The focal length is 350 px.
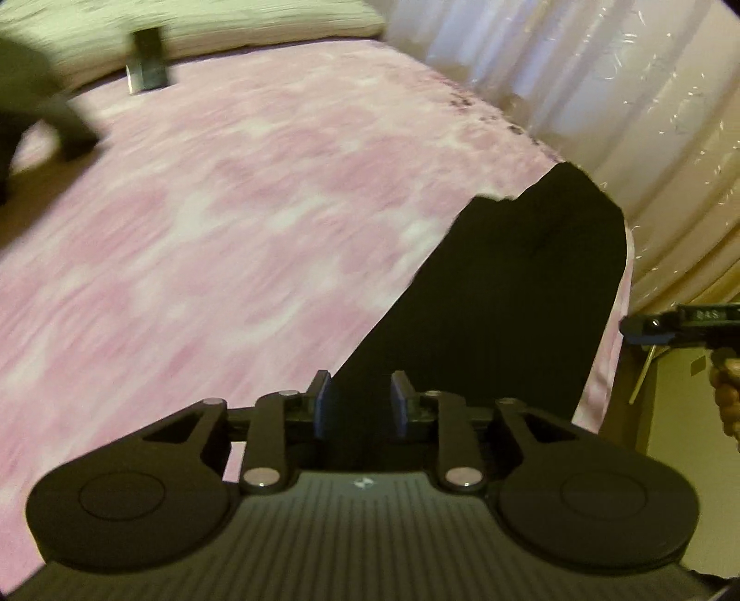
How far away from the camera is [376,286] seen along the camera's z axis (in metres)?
0.331

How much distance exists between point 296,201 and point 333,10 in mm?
714

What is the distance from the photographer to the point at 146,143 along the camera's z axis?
338 millimetres

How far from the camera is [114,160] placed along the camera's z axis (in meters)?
0.310

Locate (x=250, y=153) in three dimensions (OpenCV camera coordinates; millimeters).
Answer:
(-141, -182, 376)

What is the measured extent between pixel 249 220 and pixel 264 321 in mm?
114

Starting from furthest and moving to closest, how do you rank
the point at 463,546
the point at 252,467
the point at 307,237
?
the point at 307,237, the point at 252,467, the point at 463,546

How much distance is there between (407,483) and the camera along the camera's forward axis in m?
0.061

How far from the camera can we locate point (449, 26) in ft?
3.708

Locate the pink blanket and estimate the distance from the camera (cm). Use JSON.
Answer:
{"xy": [241, 222], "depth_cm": 32.3}

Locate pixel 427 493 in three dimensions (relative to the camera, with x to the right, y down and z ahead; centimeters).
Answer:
(1.1, 3.5, 5.8)

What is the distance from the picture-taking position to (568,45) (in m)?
0.876

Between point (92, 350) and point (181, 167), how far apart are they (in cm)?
23.2

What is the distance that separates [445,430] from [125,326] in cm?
26.1

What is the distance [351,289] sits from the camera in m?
0.323

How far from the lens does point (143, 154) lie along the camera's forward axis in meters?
0.329

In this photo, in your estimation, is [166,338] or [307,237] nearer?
[166,338]

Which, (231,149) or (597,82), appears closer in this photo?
(231,149)
